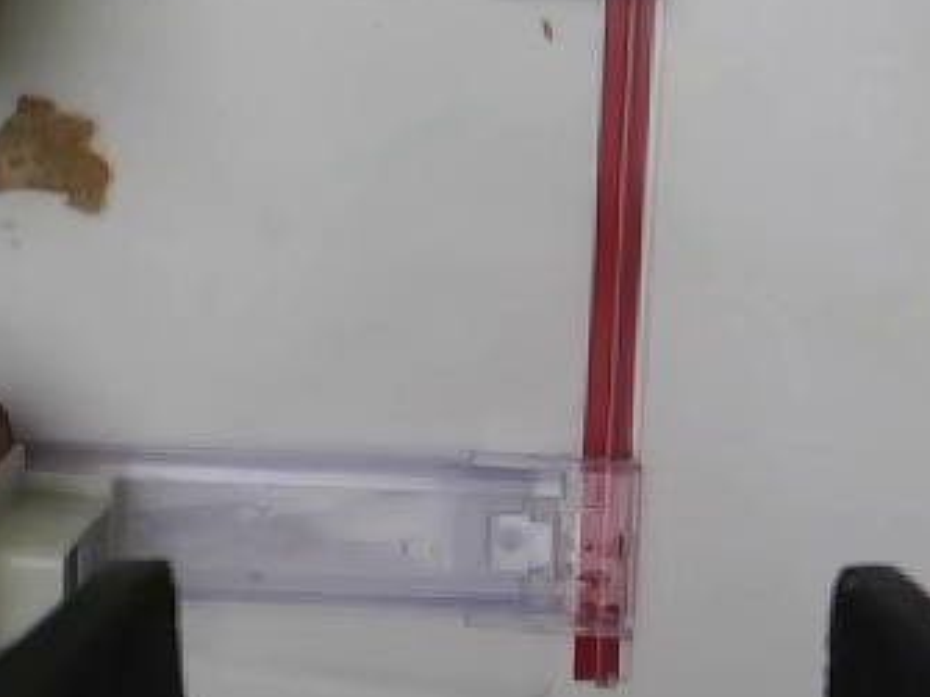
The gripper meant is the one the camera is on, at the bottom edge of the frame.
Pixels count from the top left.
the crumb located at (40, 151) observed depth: 27.9 cm
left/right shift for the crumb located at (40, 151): 9.5 cm to the left
